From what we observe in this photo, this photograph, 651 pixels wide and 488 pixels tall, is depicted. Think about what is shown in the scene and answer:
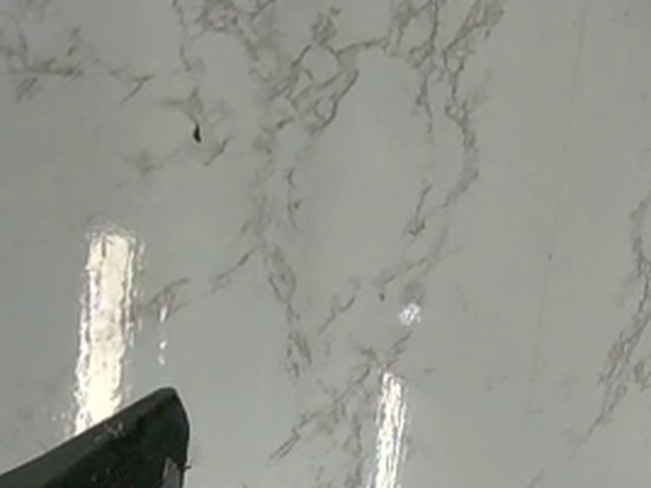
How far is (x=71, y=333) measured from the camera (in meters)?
0.361

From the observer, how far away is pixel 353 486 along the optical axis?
42.4 centimetres

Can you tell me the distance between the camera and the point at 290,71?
392 millimetres

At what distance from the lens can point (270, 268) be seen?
0.396m

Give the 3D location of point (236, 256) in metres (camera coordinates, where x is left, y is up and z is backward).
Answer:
(0.034, -0.005, -0.388)

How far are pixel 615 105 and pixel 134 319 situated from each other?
265 millimetres

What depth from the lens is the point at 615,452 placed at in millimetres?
504

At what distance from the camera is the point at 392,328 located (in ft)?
1.401

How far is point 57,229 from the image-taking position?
355 millimetres

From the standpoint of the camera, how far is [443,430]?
0.446 metres

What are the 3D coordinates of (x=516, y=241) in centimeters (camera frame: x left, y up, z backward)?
(-9.3, 0.1, -45.6)

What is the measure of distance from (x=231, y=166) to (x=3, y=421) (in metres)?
0.126

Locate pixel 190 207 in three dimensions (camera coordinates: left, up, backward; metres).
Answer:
(0.051, 0.014, -0.378)

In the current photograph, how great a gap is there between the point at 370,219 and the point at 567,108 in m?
0.124

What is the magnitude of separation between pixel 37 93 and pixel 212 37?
68 mm

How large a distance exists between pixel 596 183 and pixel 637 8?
0.094 meters

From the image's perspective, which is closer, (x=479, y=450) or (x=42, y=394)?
(x=42, y=394)

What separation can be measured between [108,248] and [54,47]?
0.241 feet

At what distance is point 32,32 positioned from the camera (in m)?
0.346
